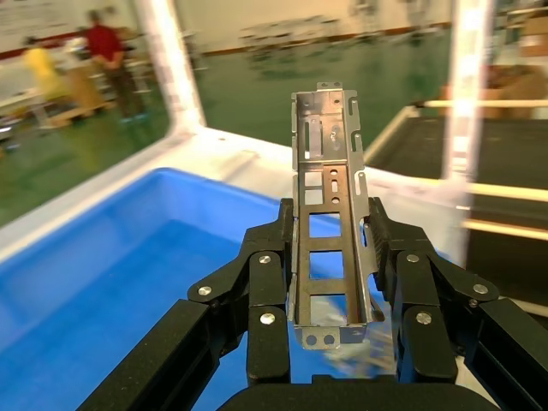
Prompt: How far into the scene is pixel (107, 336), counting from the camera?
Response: 0.35 metres

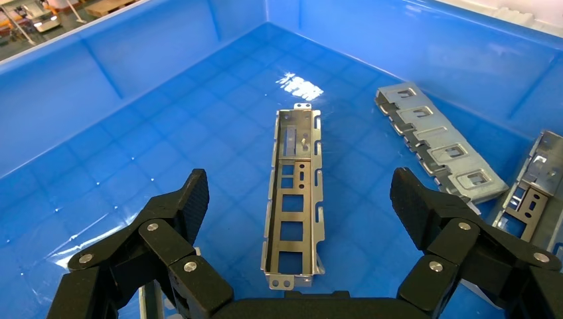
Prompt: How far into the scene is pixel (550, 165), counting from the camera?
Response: 0.19 metres

